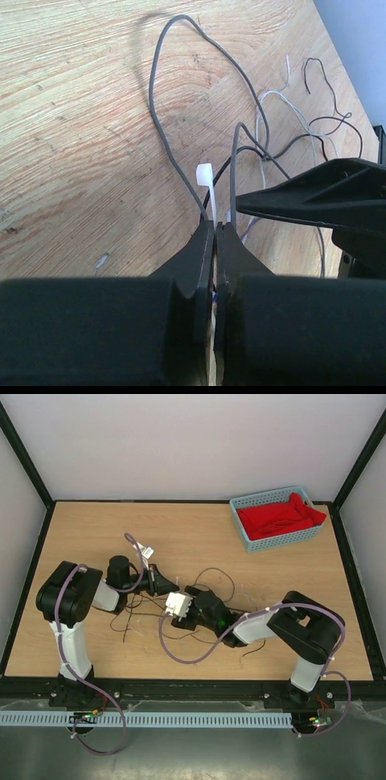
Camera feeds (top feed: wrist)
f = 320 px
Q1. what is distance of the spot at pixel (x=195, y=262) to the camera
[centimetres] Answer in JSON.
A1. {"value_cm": 9.2}

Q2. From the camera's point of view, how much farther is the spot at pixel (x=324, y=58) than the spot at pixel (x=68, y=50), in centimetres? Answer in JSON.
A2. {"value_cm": 34.4}

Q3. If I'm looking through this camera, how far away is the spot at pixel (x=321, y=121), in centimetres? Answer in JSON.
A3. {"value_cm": 42.9}

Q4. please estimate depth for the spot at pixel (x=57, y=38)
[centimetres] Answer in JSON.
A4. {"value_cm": 17.1}

